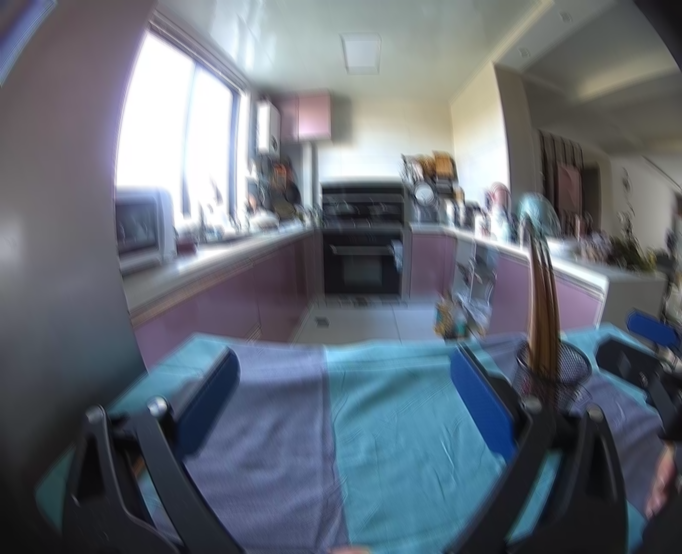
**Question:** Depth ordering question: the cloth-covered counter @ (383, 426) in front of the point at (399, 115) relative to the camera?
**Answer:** Yes.

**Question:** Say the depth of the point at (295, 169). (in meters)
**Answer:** 2.79m.

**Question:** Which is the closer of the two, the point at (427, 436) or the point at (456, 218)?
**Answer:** The point at (427, 436).

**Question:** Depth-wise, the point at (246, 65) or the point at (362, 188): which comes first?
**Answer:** The point at (246, 65).

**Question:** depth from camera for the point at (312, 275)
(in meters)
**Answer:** 2.50m.

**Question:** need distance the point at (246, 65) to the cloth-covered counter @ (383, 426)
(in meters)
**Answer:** 2.57m.

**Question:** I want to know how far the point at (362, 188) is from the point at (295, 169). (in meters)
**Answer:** 0.80m.

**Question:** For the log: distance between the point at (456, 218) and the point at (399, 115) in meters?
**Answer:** 1.45m.

